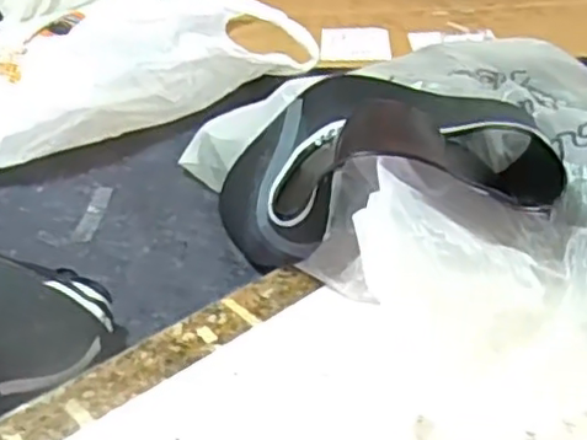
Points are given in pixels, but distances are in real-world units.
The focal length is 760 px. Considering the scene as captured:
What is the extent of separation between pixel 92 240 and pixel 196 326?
6.03 inches

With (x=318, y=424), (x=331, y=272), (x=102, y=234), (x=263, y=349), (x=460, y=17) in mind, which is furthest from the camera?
(x=460, y=17)

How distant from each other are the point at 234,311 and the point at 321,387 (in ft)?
0.280

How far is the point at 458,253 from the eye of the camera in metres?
0.422

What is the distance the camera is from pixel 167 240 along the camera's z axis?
1.902 feet

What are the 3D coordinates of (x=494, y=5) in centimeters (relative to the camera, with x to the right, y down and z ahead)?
(25.6, -27.4, 96.0)

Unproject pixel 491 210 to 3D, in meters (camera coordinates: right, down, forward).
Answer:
(0.130, -0.006, 0.495)

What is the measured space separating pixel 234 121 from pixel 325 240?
15.3 centimetres

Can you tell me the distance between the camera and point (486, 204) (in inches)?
19.53

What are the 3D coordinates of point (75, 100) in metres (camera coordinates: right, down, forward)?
(-0.186, -0.103, 0.655)

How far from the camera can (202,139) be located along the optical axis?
2.072ft

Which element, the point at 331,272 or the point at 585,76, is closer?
the point at 331,272

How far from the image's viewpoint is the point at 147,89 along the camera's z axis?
684 mm

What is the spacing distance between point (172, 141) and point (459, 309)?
0.372m

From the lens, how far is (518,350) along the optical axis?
421mm

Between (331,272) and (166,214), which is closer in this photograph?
(331,272)

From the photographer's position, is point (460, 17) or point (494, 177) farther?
point (460, 17)

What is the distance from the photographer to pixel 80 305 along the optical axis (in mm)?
466

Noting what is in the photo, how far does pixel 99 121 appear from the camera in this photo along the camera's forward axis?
2.227ft

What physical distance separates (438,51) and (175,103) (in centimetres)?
24.5

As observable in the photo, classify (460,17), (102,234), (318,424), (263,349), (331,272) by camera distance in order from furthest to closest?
(460,17) > (102,234) > (331,272) > (263,349) > (318,424)

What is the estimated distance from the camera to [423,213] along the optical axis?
433 millimetres
